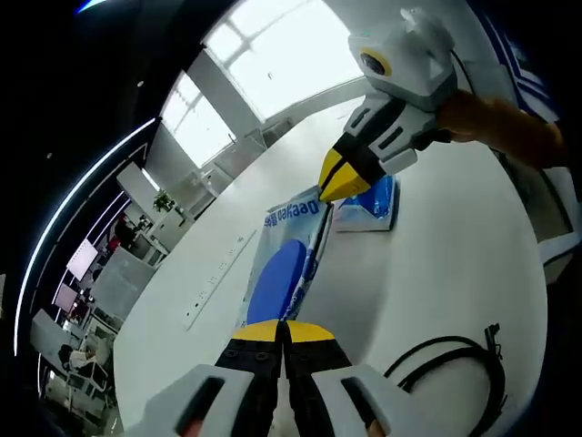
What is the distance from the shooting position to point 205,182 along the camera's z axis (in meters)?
2.599

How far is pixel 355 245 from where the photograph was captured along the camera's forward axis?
0.275 meters

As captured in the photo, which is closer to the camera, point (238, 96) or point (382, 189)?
point (382, 189)

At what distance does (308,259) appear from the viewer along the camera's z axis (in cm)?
14.1

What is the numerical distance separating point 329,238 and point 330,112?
1.267 metres

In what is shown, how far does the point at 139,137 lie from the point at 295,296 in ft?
19.530

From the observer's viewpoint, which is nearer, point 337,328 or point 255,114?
point 337,328

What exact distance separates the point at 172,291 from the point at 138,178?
6.108 metres

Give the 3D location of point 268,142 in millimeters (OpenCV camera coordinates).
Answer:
(-245, -1071, 2164)

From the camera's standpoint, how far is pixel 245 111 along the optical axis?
2.459 meters

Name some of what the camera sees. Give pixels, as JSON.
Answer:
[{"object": "long clear plastic package", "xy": [289, 259]}, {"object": "white counter", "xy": [455, 246]}]

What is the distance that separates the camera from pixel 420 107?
9.6 cm

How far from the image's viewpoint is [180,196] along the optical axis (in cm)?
244.9

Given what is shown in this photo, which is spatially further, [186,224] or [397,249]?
[186,224]

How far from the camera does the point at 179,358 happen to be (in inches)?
11.11

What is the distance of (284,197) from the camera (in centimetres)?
52.8

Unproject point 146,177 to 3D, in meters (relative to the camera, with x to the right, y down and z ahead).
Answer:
(-4.965, -1.867, 5.191)

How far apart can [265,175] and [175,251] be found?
1.755 ft
